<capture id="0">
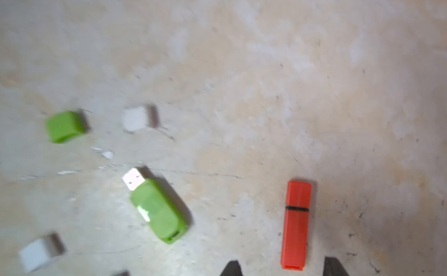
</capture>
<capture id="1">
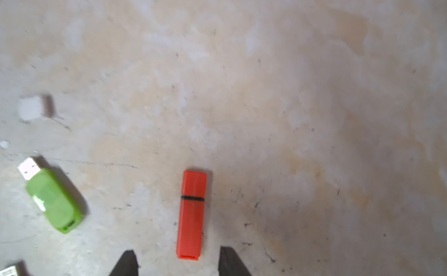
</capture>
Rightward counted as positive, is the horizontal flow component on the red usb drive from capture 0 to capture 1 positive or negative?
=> negative
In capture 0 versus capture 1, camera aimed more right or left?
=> left
